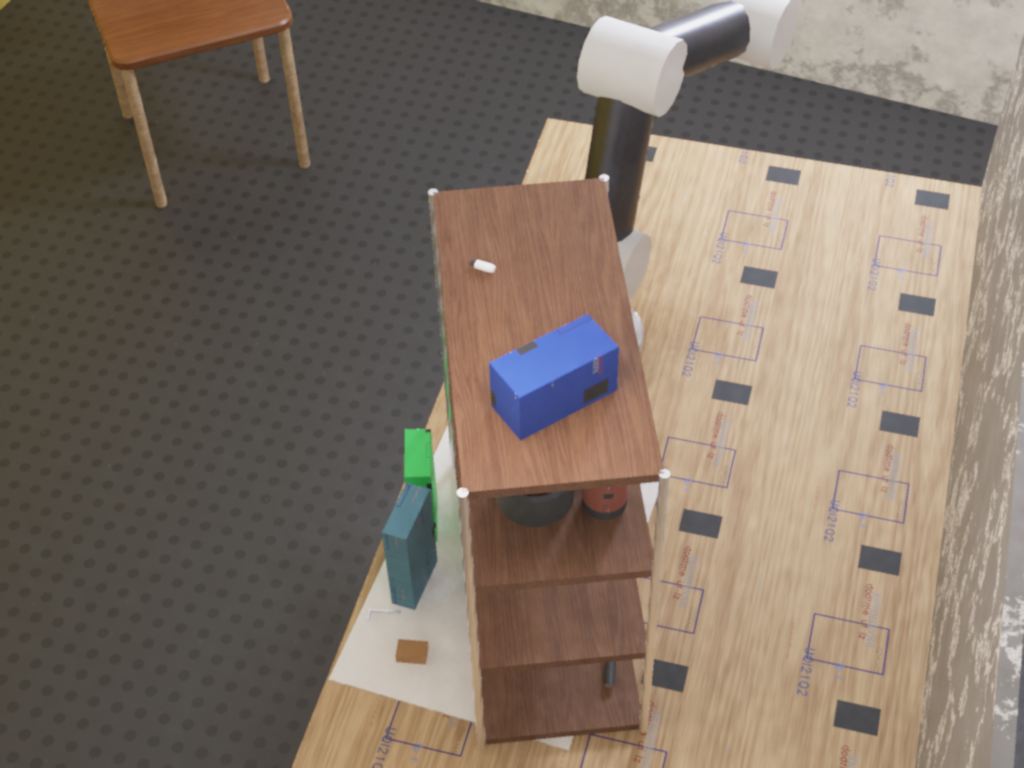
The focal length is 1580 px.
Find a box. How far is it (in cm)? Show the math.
Location: (554, 376)
Opposite edges: (493, 407), (617, 345)
Size in the image = √((617 - 493)² + (407 - 345)²) = 139 px
True size ≈ 15.1 cm
Distance = focal length · true size / size in the image = 1580 · 15.1 / 139 = 171.6 cm
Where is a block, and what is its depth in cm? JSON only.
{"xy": [412, 651], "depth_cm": 216.2}
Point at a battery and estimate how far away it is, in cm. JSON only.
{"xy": [609, 674], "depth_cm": 212.0}
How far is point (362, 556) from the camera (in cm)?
329.8
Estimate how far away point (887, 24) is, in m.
4.06
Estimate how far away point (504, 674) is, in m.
2.14
